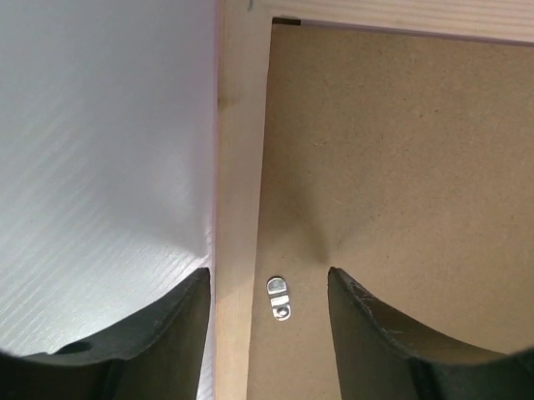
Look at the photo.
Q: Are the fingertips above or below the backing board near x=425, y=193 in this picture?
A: In the picture, the fingertips are below the backing board near x=425, y=193.
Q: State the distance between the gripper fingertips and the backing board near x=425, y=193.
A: The backing board near x=425, y=193 is 0.072 meters away.
